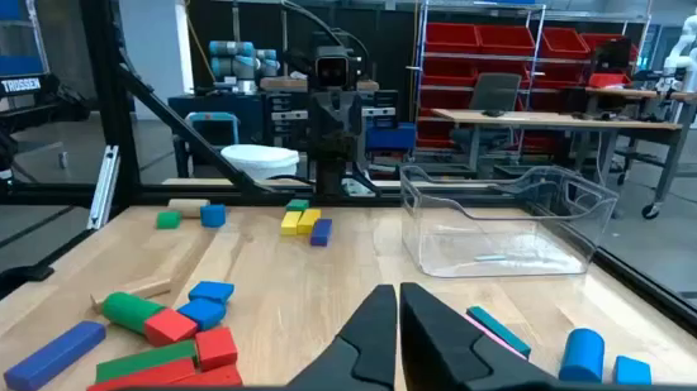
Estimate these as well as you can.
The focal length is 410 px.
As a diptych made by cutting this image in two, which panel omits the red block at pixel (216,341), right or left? right
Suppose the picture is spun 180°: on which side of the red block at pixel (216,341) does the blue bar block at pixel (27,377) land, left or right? right
